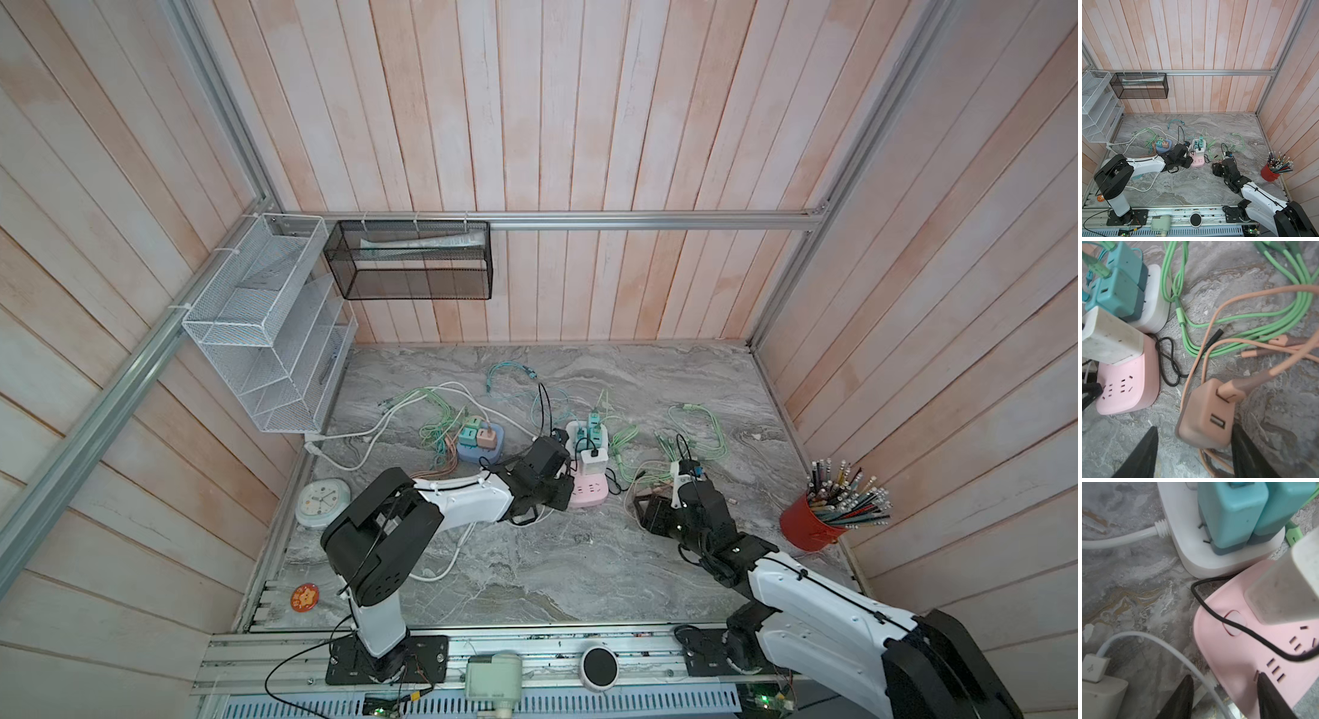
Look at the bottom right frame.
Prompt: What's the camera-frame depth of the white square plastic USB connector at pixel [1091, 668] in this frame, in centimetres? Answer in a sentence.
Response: From the lens, the white square plastic USB connector at pixel [1091, 668] is about 10.5 cm away.

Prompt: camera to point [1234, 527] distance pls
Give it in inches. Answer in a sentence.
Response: The depth of point [1234, 527] is 2.9 in.

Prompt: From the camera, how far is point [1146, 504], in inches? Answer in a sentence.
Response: The camera is separated from point [1146, 504] by 5.7 in.

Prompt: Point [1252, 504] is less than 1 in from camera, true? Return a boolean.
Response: false

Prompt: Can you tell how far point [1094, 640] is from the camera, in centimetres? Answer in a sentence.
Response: Looking through the camera, point [1094, 640] is about 12.2 cm away.

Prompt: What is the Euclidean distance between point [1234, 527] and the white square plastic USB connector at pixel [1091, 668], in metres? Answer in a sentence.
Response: distance from point [1234, 527] to the white square plastic USB connector at pixel [1091, 668] is roughly 0.122 m

